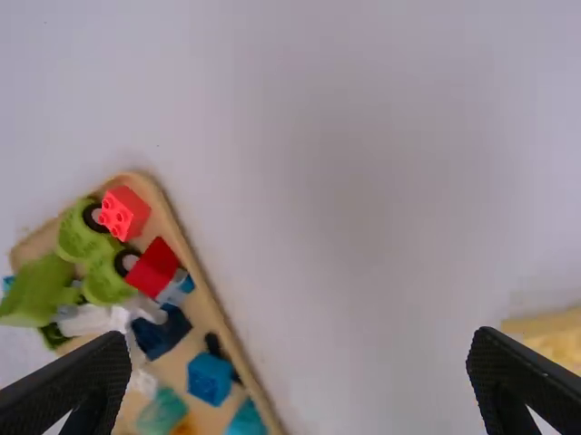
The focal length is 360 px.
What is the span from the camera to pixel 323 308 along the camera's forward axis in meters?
0.251

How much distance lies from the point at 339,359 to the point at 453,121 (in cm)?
17.8

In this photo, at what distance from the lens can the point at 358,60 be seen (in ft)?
0.635

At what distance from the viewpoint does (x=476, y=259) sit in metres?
0.198

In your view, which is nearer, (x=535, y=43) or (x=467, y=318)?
(x=535, y=43)

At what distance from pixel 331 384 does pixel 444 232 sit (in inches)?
5.84

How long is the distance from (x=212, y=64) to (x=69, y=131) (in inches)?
6.64

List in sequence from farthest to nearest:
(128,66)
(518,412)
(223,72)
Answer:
(128,66) → (223,72) → (518,412)

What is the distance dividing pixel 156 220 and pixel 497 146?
249mm

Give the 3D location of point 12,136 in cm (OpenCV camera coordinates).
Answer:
(-28.4, -8.4, 34.8)

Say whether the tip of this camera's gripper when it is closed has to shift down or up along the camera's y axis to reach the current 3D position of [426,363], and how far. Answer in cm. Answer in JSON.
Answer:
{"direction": "down", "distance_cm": 5.9}

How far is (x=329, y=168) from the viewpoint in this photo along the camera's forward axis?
219 millimetres

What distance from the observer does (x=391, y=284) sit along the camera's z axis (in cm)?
22.4

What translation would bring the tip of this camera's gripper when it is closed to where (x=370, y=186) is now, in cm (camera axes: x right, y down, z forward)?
(4.3, -5.5, 11.6)

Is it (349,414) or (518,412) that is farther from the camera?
(349,414)

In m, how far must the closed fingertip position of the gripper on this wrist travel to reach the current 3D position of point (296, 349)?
0.190

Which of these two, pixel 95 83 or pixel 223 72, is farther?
pixel 95 83

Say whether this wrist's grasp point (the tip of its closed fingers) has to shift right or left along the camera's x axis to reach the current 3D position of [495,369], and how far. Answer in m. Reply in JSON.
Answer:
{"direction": "right", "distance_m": 0.046}

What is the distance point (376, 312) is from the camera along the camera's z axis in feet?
0.770

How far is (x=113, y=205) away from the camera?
28.0 centimetres

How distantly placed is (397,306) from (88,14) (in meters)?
0.308

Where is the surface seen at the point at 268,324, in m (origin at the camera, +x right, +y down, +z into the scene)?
(-0.024, 0.082, 0.278)

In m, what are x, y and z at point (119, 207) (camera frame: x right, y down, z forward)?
(-0.142, -0.010, 0.279)

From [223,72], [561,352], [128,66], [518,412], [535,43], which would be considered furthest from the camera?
[128,66]

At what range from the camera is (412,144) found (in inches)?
7.65

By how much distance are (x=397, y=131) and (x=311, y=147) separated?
0.052 metres

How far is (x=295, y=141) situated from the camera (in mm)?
223
